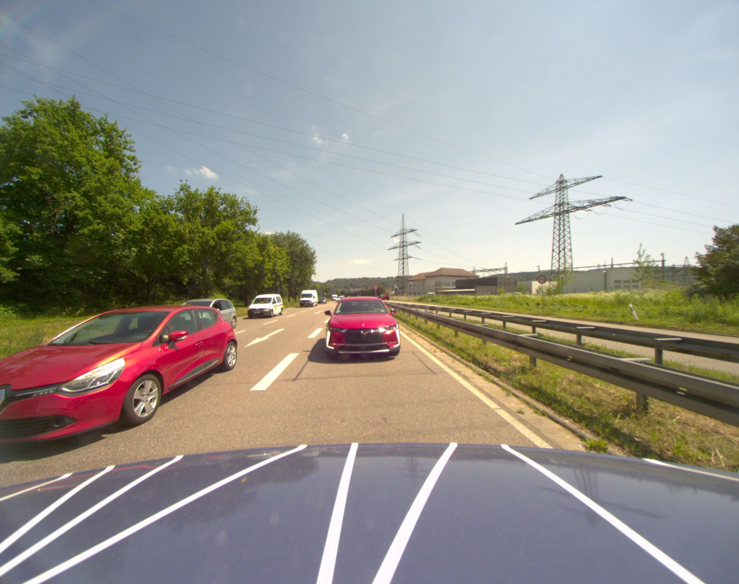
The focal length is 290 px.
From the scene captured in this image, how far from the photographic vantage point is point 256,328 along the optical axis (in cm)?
1542

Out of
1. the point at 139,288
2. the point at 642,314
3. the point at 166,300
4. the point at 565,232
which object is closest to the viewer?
the point at 642,314

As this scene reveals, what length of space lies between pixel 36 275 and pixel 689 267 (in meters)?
46.8

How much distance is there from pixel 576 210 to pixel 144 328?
67.2m

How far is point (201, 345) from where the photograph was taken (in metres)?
5.06

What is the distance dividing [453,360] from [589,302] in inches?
1030

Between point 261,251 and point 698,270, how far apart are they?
39.8 metres

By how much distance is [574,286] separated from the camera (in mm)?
39466

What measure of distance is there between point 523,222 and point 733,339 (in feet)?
186

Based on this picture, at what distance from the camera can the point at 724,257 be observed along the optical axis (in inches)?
804

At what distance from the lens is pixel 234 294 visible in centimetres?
5713

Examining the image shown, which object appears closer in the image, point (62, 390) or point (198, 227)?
point (62, 390)

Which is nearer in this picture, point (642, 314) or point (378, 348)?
point (378, 348)

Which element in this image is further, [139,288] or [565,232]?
[565,232]

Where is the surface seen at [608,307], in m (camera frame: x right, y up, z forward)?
(19.21, -1.29, 24.66)

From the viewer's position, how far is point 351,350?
6.59 metres

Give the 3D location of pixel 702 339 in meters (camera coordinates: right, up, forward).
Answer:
(13.28, -1.92, 12.40)

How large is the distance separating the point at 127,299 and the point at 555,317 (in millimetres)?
38838

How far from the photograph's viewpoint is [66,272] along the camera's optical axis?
709 inches

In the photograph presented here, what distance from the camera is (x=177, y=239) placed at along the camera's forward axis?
21.3 meters

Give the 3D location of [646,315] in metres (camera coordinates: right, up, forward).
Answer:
(16.55, -1.45, 18.46)

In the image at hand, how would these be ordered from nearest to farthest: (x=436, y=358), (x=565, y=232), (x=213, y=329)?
(x=213, y=329) < (x=436, y=358) < (x=565, y=232)

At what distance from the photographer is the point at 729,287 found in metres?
19.9
